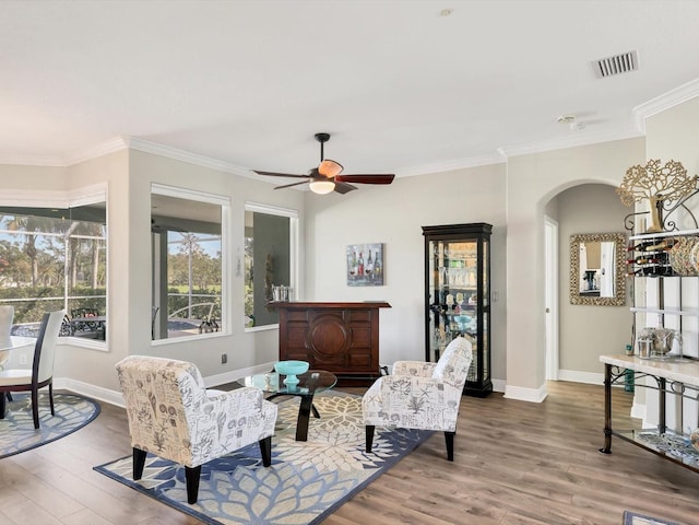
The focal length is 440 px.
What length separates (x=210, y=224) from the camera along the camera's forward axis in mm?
5734

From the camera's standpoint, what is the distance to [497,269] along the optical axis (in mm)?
5367

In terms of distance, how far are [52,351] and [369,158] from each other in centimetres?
402

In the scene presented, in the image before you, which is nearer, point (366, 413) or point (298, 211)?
point (366, 413)

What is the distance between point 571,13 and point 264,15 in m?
1.70

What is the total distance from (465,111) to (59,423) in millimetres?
4747

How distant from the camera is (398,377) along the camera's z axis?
11.1 feet

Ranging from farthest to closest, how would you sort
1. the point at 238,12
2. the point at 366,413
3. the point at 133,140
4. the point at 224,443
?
the point at 133,140 → the point at 366,413 → the point at 224,443 → the point at 238,12

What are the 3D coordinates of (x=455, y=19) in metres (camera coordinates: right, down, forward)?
(0.60, -1.38, 2.48)

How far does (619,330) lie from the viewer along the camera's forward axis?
550cm

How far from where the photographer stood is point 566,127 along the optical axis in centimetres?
434

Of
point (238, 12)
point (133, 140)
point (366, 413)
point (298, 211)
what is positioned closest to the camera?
point (238, 12)

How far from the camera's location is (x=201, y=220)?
18.6 ft

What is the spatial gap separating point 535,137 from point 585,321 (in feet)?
8.51

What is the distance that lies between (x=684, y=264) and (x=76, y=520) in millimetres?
4312

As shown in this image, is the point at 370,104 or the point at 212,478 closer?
the point at 212,478

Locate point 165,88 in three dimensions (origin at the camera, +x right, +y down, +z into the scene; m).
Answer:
(-1.42, -1.35, 3.39)

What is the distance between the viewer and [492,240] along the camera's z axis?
540 centimetres

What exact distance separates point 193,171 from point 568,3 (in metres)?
4.32

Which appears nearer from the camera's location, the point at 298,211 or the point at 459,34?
the point at 459,34

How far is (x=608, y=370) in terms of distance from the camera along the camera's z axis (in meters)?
3.45

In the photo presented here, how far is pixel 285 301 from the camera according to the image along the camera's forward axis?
5.78 m

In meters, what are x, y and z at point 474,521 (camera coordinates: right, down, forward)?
(0.72, 1.48, 2.51)
